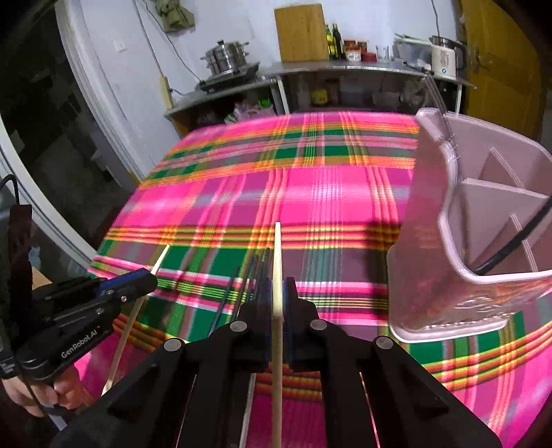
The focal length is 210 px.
> camera to the pink utensil holder at (434, 241) distance pls
A rough figure will do.
0.08 m
> Let me know whether the spot at pixel (301, 284) is farther from the camera than 0.11 m.
Yes
> Need depth of the metal counter at (345, 69) from the camera. A rough figure will do.
0.76 m
> How far is the pink utensil holder at (434, 241) from the metal counter at (345, 69)? A rough figure will do.
1.08 m
> Work out which of the spot at pixel (395, 228) and the spot at pixel (284, 206) is closer to the camera.
The spot at pixel (395, 228)
> Tell me the distance from the viewpoint to the spot at pixel (422, 130). A rough figure will do.
0.09 m
> What depth does the camera see the spot at pixel (400, 98) at? A rough figure will do.
1.00 m
